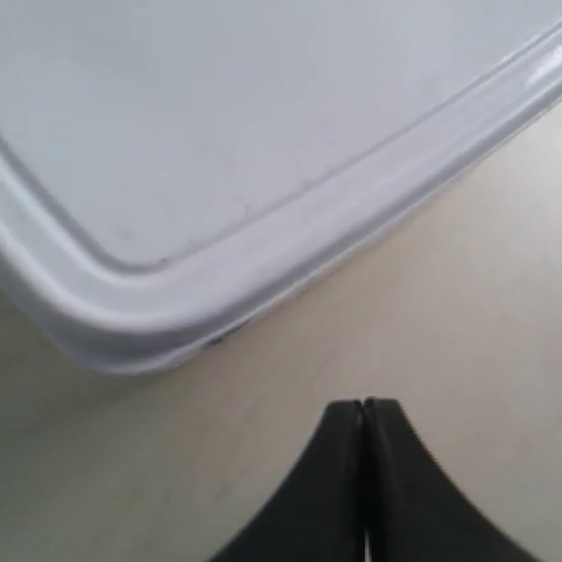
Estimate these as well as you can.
What does the arm have to do, in the gripper's frame, to bring its fingertips to the white container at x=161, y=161?
A. 0.04 m to the left, 0.05 m up, 0.03 m forward
B. 0.04 m to the right, 0.05 m down, 0.03 m forward
C. 0.04 m to the right, 0.05 m up, 0.03 m forward
D. 0.04 m to the left, 0.05 m down, 0.03 m forward
=> A
